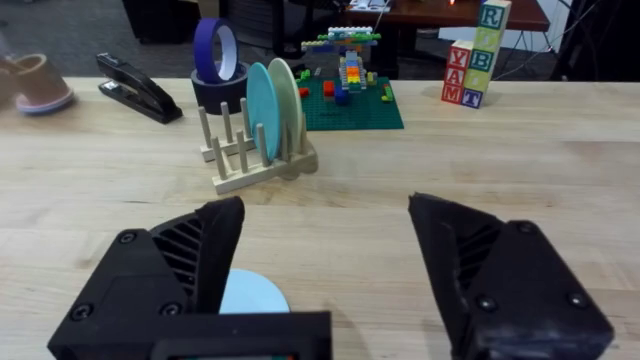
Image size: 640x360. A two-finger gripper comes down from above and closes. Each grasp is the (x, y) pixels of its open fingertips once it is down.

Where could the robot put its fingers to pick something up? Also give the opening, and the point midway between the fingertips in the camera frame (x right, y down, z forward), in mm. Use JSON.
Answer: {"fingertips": [[237, 96], [314, 89]], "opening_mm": 86, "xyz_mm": [-54, -93, 413]}

